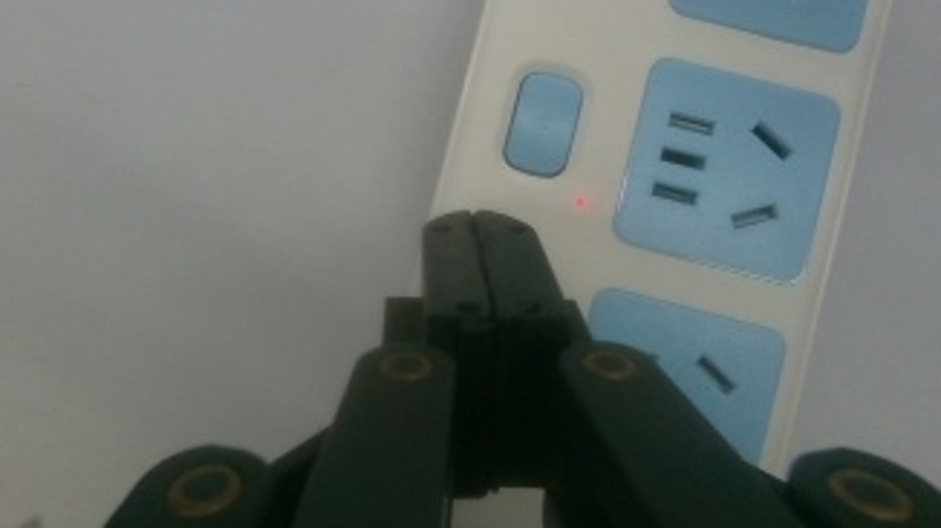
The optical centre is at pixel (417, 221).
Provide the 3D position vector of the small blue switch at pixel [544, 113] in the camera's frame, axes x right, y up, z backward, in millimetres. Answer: (23, 19, -112)
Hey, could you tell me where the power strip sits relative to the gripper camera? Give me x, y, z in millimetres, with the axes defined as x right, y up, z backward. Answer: (44, 22, -111)
